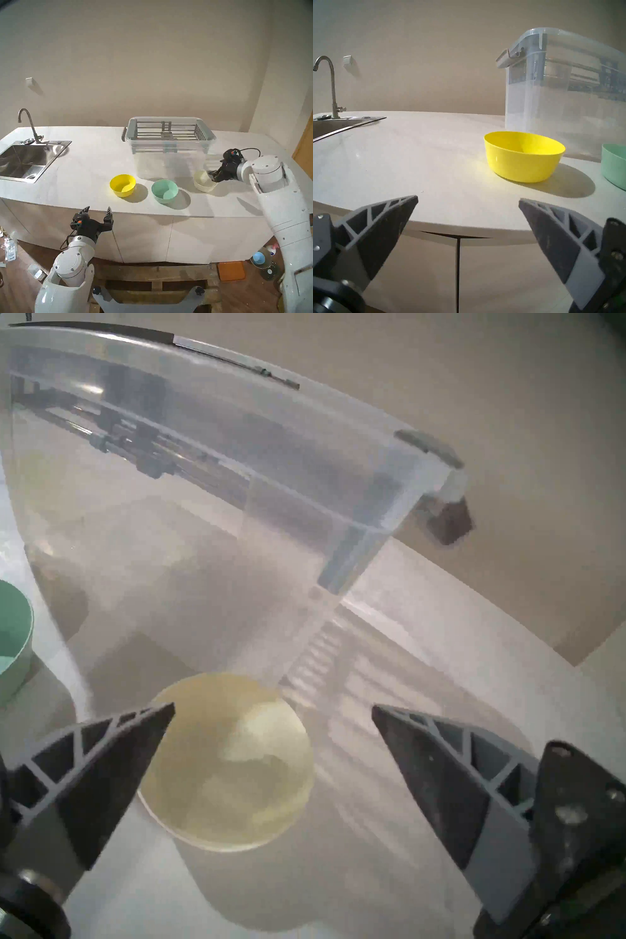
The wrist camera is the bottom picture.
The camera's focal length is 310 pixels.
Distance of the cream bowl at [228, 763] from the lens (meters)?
0.227 m
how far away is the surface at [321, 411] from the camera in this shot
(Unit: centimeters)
10.6 cm
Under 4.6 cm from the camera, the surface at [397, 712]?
no
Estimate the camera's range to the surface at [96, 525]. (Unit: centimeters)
20.5 cm
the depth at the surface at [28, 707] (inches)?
7.3 in
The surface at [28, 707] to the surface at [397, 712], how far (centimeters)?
25.3 cm
